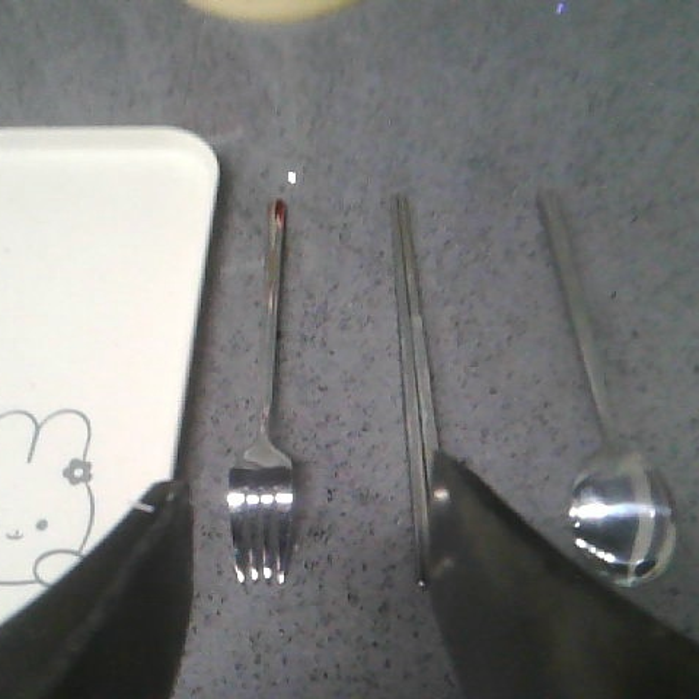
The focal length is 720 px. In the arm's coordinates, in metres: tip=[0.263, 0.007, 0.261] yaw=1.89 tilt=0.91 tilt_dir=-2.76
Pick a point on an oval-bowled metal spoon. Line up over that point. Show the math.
Oval-bowled metal spoon: pixel (622, 524)
Spot straight below the gripper: (360, 660)
Error right in the image ≈ 0.097 m
Error up in the image ≈ 0.043 m
Image right, in the arm's axes = (cos(yaw), sin(yaw)) = (cos(1.89), sin(1.89)) = (-0.314, 0.949)
Image up, in the arm's axes = (-sin(yaw), cos(yaw)) = (-0.949, -0.314)
Move = error right * image right + error up * image up = 0.097 * (-0.314, 0.949) + 0.043 * (-0.949, -0.314) = (-0.071, 0.079) m
Goal = tip + move = (0.263, 0.007) + (-0.071, 0.079) = (0.192, 0.086) m
Length of the move = sqrt((-0.071)^2 + 0.079^2) = 0.106 m
Already lined up (within 0.02 m)? 0.106 >= 0.02, so no
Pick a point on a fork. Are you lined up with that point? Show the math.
Fork: pixel (261, 495)
Spot straight below the gripper: (360, 660)
Error right in the image ≈ -0.034 m
Error up in the image ≈ 0.057 m
Image right, in the arm's axes = (cos(yaw), sin(yaw)) = (cos(1.89), sin(1.89)) = (-0.314, 0.949)
Image up, in the arm's axes = (-sin(yaw), cos(yaw)) = (-0.949, -0.314)
Move = error right * image right + error up * image up = -0.034 * (-0.314, 0.949) + 0.057 * (-0.949, -0.314) = (-0.043, -0.050) m
Goal = tip + move = (0.263, 0.007) + (-0.043, -0.050) = (0.220, -0.043) m
Length of the move = sqrt((-0.043)^2 + (-0.050)^2) = 0.066 m
Lined up (within 0.02 m)? 0.066 >= 0.02, so no
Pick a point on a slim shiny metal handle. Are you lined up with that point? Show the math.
Slim shiny metal handle: pixel (555, 222)
Spot straight below the gripper: (360, 660)
Error right in the image ≈ 0.102 m
Error up in the image ≈ 0.185 m
Image right, in the arm's axes = (cos(yaw), sin(yaw)) = (cos(1.89), sin(1.89)) = (-0.314, 0.949)
Image up, in the arm's axes = (-sin(yaw), cos(yaw)) = (-0.949, -0.314)
Move = error right * image right + error up * image up = 0.102 * (-0.314, 0.949) + 0.185 * (-0.949, -0.314) = (-0.208, 0.039) m
Goal = tip + move = (0.263, 0.007) + (-0.208, 0.039) = (0.055, 0.046) m
Length of the move = sqrt((-0.208)^2 + 0.039^2) = 0.212 m
Lined up (within 0.02 m)? 0.212 >= 0.02, so no
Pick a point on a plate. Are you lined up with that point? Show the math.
Plate: pixel (21, 265)
Spot straight below the gripper: (360, 660)
Error right in the image ≈ -0.152 m
Error up in the image ≈ 0.177 m
Image right, in the arm's axes = (cos(yaw), sin(yaw)) = (cos(1.89), sin(1.89)) = (-0.314, 0.949)
Image up, in the arm's axes = (-sin(yaw), cos(yaw)) = (-0.949, -0.314)
Move = error right * image right + error up * image up = -0.152 * (-0.314, 0.949) + 0.177 * (-0.949, -0.314) = (-0.120, -0.200) m
Goal = tip + move = (0.263, 0.007) + (-0.120, -0.200) = (0.143, -0.193) m
Length of the move = sqrt((-0.120)^2 + (-0.200)^2) = 0.233 m
Lined up (within 0.02 m)? 0.233 >= 0.02, so no
